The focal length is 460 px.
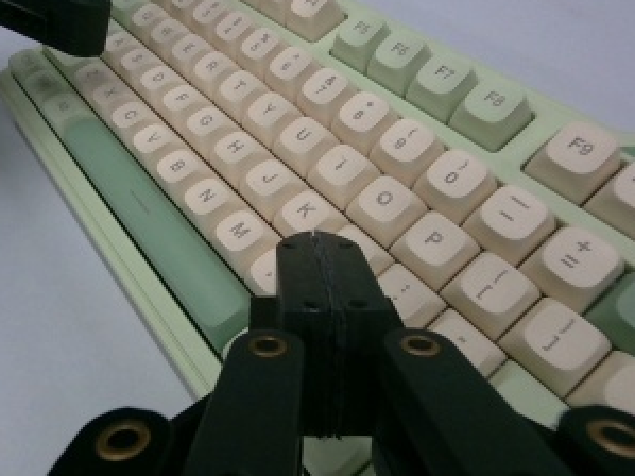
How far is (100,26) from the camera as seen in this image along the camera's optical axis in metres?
0.165

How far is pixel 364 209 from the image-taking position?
0.459ft

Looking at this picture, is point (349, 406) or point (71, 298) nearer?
point (349, 406)

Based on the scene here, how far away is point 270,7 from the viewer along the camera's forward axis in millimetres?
195

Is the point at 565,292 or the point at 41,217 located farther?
the point at 41,217

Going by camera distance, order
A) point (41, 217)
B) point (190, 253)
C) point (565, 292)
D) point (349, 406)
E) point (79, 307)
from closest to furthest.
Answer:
point (349, 406) → point (565, 292) → point (190, 253) → point (79, 307) → point (41, 217)

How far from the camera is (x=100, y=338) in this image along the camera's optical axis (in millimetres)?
159

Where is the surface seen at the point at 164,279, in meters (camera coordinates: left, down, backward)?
(0.048, 0.013, -0.142)

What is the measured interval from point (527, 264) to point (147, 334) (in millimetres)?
122

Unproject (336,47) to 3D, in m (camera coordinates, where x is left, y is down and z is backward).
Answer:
(-0.007, -0.072, -0.177)

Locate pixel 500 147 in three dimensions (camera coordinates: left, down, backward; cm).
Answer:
(-5.6, -2.8, -14.8)

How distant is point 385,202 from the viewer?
139 mm

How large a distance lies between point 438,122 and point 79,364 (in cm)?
14.8

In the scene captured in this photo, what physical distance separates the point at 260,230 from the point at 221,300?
0.025 m

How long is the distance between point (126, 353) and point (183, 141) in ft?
0.263

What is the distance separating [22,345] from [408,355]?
15.6 centimetres

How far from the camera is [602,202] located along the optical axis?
0.129m

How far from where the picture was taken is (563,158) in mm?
133

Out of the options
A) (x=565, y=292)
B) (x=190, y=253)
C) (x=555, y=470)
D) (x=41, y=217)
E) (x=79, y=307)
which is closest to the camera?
(x=555, y=470)

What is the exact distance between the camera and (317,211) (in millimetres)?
141

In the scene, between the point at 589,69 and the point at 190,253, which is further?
the point at 589,69

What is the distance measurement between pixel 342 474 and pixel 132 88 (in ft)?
0.564

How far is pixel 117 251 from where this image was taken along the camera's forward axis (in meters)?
0.151
